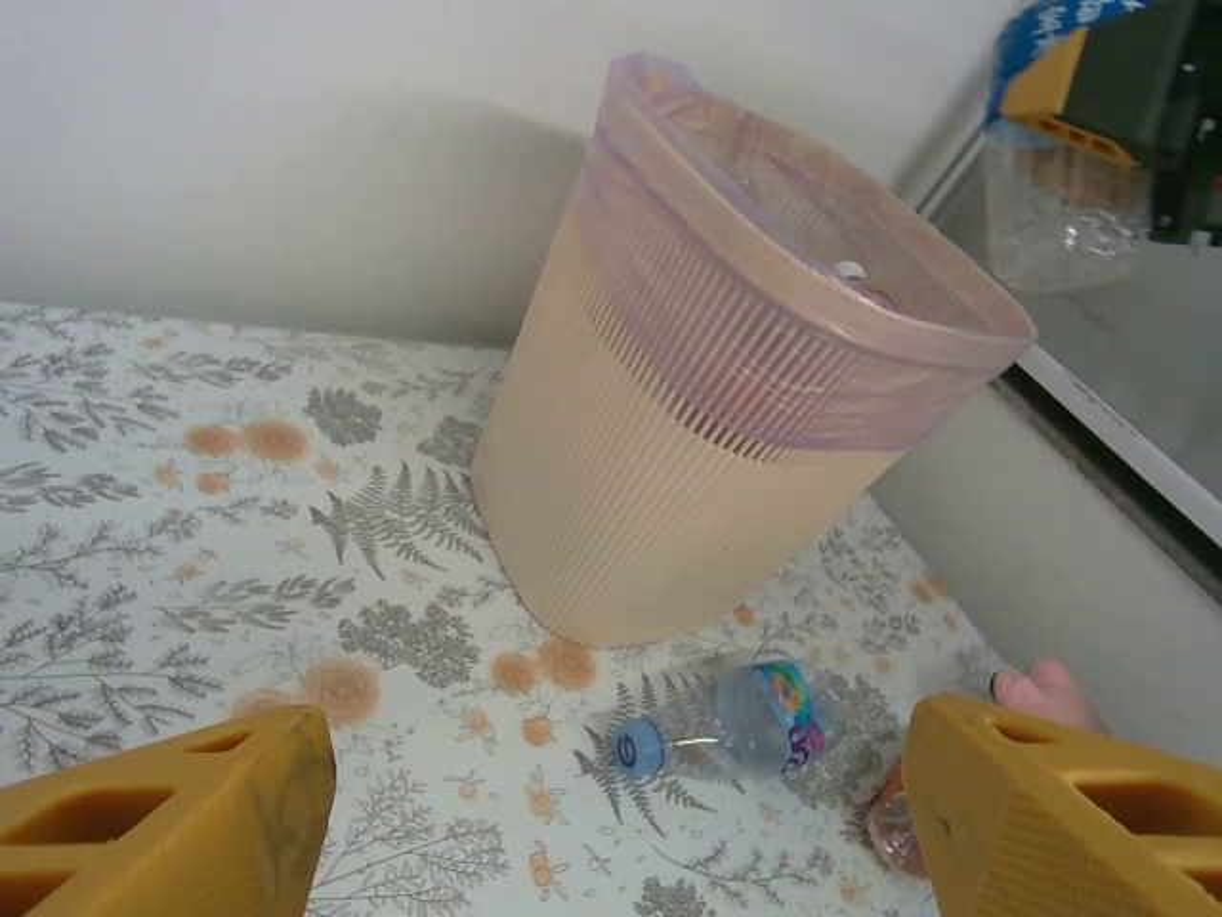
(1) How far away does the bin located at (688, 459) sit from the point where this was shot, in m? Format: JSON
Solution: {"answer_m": 0.396}
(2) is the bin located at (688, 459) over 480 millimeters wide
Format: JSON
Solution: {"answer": false}
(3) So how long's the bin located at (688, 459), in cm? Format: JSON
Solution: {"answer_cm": 37.0}
